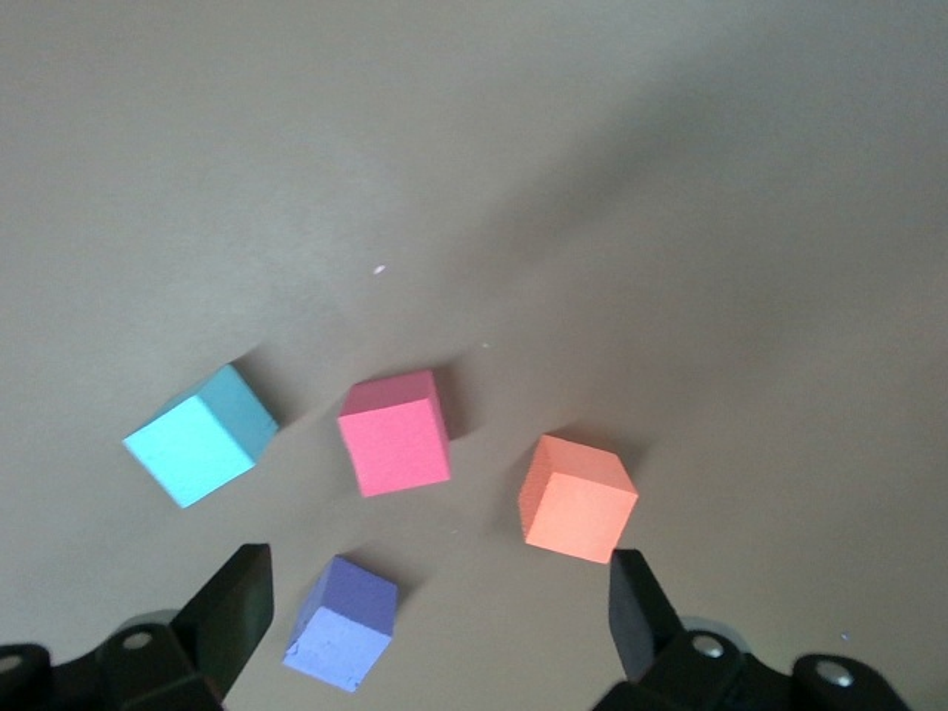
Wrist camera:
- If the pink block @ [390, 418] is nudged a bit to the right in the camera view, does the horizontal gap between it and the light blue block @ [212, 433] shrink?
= no
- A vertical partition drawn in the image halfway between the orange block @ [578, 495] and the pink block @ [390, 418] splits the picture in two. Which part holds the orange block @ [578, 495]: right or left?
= right
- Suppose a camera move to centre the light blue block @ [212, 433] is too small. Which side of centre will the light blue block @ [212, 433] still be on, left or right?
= left
